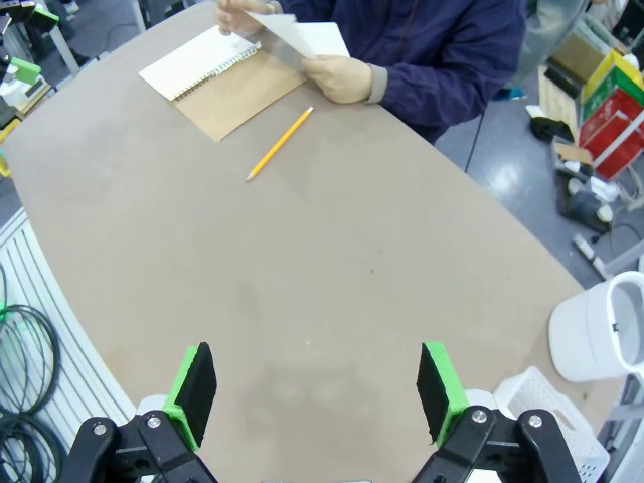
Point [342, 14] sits 632 mm from the camera.
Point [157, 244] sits 490 mm from the camera.
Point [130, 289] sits 464 mm from the camera.
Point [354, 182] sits 542 mm from the camera.
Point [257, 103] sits 591 mm from the camera.
